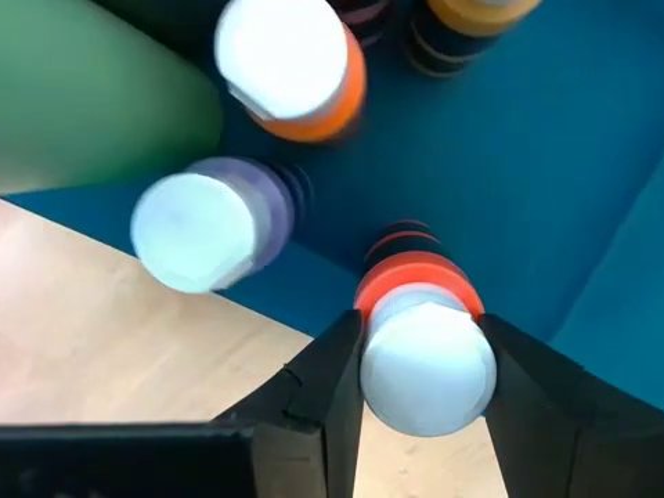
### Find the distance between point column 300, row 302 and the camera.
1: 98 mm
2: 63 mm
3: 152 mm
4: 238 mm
3: 152 mm

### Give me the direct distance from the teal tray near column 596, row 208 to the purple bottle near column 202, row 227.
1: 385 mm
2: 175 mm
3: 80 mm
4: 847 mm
2: 175 mm

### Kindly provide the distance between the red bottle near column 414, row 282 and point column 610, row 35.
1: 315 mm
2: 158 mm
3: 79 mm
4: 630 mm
2: 158 mm

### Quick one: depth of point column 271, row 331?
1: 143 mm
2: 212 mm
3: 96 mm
2: 212 mm

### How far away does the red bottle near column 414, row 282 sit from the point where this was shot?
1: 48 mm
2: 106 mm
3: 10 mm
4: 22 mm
2: 106 mm

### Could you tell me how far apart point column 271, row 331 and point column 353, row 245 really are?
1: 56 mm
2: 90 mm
1: 56 mm

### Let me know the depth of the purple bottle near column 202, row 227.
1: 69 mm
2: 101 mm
2: 101 mm

